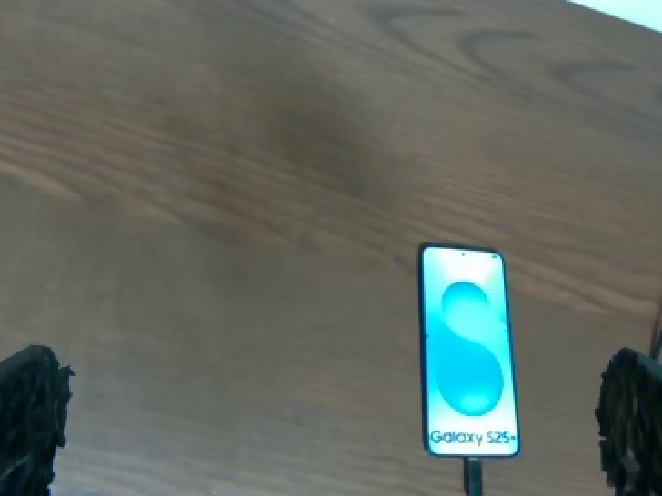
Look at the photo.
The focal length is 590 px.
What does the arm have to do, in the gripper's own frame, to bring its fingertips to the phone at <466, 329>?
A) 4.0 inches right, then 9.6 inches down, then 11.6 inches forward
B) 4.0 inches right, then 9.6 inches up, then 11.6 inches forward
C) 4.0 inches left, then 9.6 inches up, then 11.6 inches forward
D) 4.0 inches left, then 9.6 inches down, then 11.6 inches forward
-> A
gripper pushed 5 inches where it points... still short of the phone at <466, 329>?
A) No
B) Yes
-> B
